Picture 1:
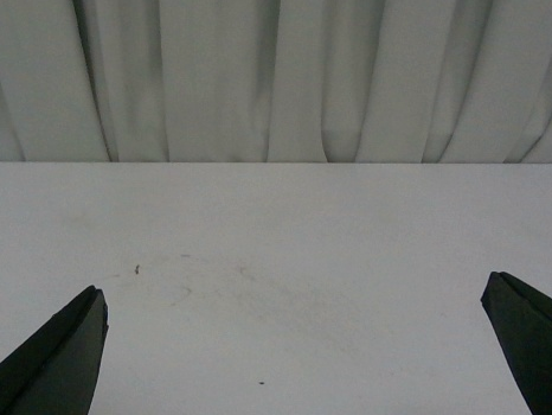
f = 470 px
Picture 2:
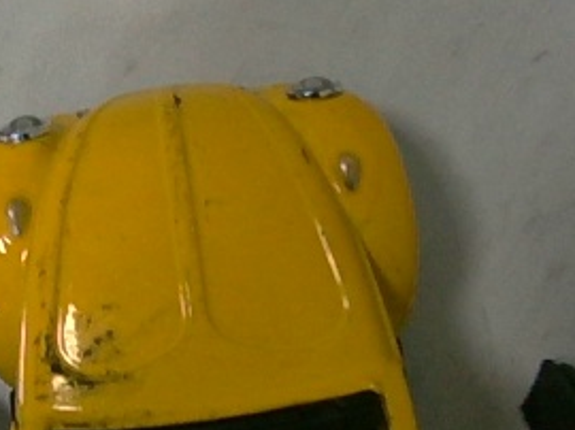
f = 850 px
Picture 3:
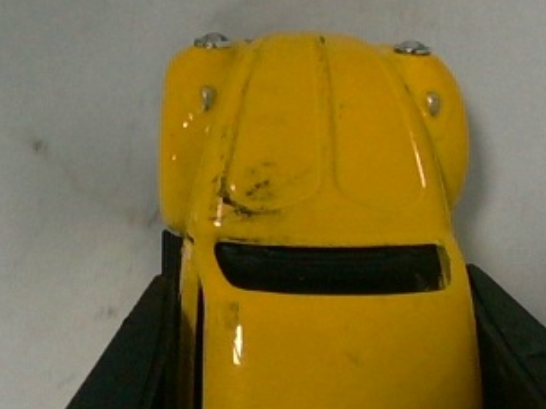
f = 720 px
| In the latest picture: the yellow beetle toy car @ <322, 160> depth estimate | 0.092 m |
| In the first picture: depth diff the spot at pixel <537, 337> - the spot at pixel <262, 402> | -0.282 m |
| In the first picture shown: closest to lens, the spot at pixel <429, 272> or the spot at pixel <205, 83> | the spot at pixel <429, 272> |
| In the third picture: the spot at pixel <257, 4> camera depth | 0.123 m |
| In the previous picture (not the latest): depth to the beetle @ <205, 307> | 0.082 m |
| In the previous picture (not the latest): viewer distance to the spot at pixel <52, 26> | 0.107 m |
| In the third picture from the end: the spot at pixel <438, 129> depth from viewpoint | 0.662 m |
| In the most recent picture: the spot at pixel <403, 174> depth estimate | 0.094 m |
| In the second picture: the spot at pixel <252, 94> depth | 0.094 m |
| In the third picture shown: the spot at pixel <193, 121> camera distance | 0.098 m |
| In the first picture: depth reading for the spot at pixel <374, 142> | 0.652 m |
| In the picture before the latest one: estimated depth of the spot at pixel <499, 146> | 0.113 m |
